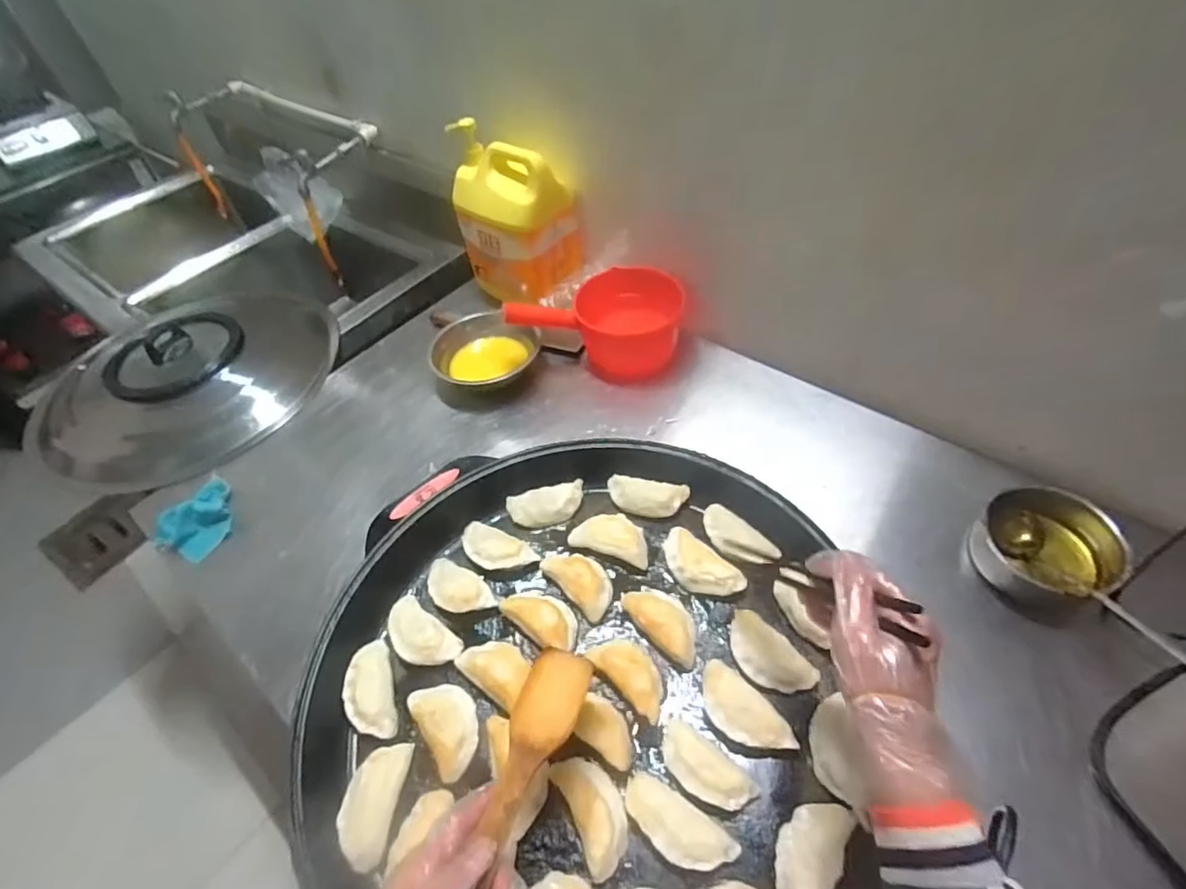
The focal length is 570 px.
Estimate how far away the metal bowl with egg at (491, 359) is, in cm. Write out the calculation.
Opposite edges: (427, 358), (538, 358)
Physical span ≈ 18.4 cm
Span in the image = 538 − 427 = 111 px
Distance from the camera = focal length × physical span ÷ span in the image = 570 × 18.4 ÷ 111 = 94.5 cm
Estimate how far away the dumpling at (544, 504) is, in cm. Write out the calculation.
Opposite edges: (506, 511), (583, 493)
Physical span ≈ 9.7 cm
Span in the image = √((583 − 506)² + (511 − 493)²) = 79 px
Distance from the camera = focal length × physical span ÷ span in the image = 570 × 9.7 ÷ 79 = 70.0 cm
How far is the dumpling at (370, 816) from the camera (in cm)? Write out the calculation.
Opposite edges: (397, 743), (359, 873)
Physical span ≈ 12.2 cm
Span in the image = √((397 − 359)² + (873 − 743)²) = 135 px
Distance from the camera = focal length × physical span ÷ span in the image = 570 × 12.2 ÷ 135 = 51.5 cm
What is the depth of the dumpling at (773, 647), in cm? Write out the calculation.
Opposite edges: (734, 612), (815, 687)
Physical span ≈ 10.9 cm
Span in the image = √((815 − 734)² + (687 − 612)²) = 110 px
Distance from the camera = focal length × physical span ÷ span in the image = 570 × 10.9 ÷ 110 = 56.5 cm
